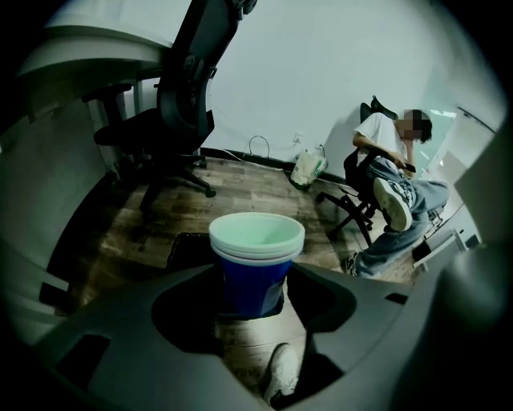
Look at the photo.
I'd like the distance from the camera to the black office chair. Measure in metres. Number only.

0.350

I'd like the distance from the camera to the plastic bag. Measure in metres. Number only.

0.939

I'd like the distance from the camera to the black box. Measure in metres. Number only.

0.272

